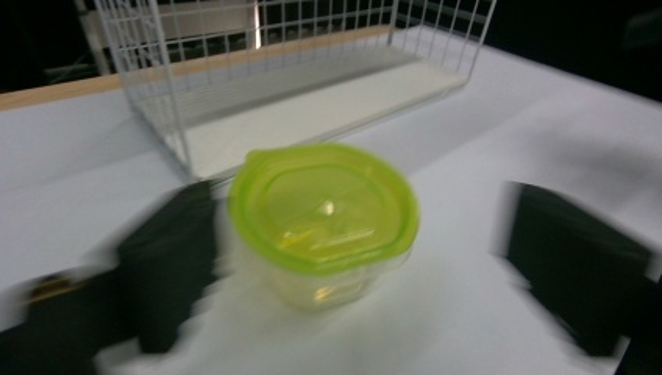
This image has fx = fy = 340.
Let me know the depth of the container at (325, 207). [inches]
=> 7.5 in.
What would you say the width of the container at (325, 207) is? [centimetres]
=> 9.7 cm.
